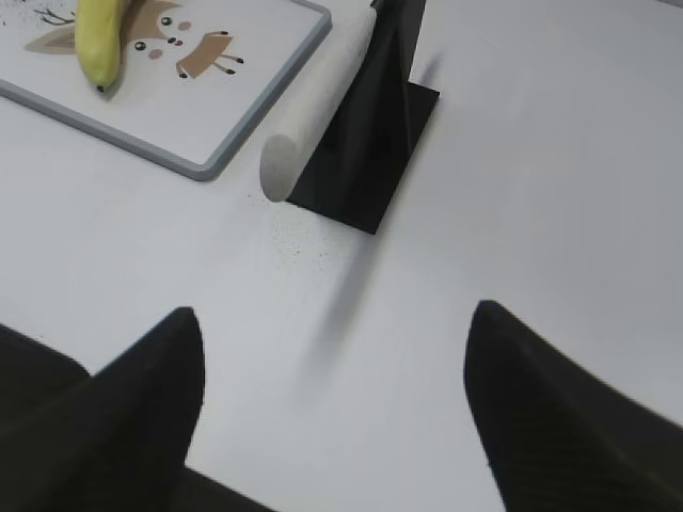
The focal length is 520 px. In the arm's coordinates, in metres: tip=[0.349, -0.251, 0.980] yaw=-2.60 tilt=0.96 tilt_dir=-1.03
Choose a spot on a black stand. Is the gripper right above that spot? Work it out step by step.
Black stand: at (352, 175)
Spot straight below the gripper: (329, 465)
Gap right in the picture: about 0.016 m
Gap up in the picture: about 0.183 m
Picture right, in the arm's axes = (cos(yaw), sin(yaw)) = (cos(-2.60), sin(-2.60)) = (-0.857, -0.516)
Picture up, in the arm's axes = (-sin(yaw), cos(yaw)) = (0.516, -0.857)
Move = gap right * picture right + gap up * picture up = 0.016 * (-0.857, -0.516) + 0.183 * (0.516, -0.857) = (0.081, -0.165) m
Target = tip + move = (0.349, -0.251) + (0.081, -0.165) = (0.430, -0.416) m
Length of the move = sqrt(0.081^2 + (-0.165)^2) = 0.184 m
Lined up (within 0.02 m)? 0.184 >= 0.02, so no
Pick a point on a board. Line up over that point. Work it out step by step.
Board: at (209, 63)
Spot straight below the gripper: (329, 465)
Gap right in the picture: about -0.103 m
Gap up in the picture: about 0.320 m
Picture right, in the arm's axes = (cos(yaw), sin(yaw)) = (cos(-2.60), sin(-2.60)) = (-0.857, -0.516)
Picture up, in the arm's axes = (-sin(yaw), cos(yaw)) = (0.516, -0.857)
Move = gap right * picture right + gap up * picture up = -0.103 * (-0.857, -0.516) + 0.320 * (0.516, -0.857) = (0.253, -0.221) m
Target = tip + move = (0.349, -0.251) + (0.253, -0.221) = (0.602, -0.472) m
Length of the move = sqrt(0.253^2 + (-0.221)^2) = 0.336 m
Lined up to begin with (within 0.02 m)? 0.336 >= 0.02, so no
